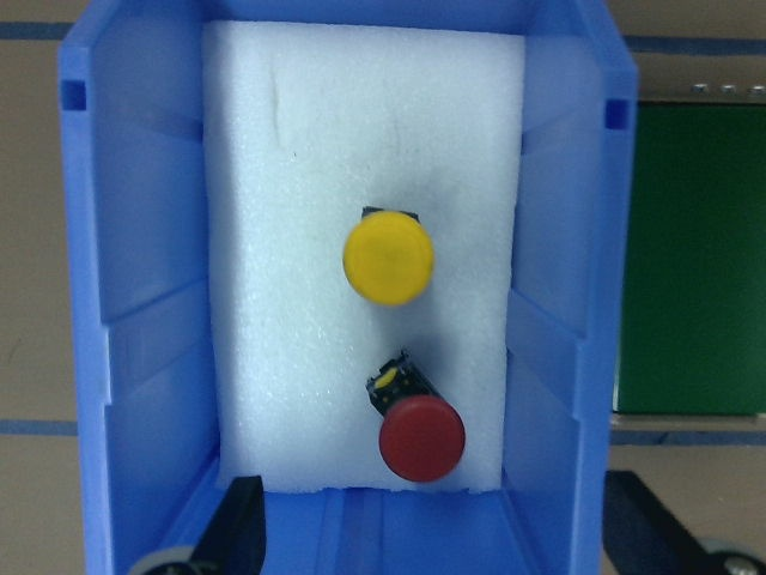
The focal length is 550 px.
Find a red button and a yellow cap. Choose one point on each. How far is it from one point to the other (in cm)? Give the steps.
Red button: pixel (421, 440), depth ≈ 24.0 cm
Yellow cap: pixel (389, 250), depth ≈ 22.9 cm
Difference across the image ≈ 8.2 cm
Depth difference = 24.0 - 22.9 = 1.1 cm
Total distance = √(difference across the image² + depth difference²) = √(8.2² + 1.1²) = 8.3 cm
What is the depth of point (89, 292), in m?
0.20
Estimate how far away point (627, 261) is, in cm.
27.0
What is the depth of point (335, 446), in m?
0.32
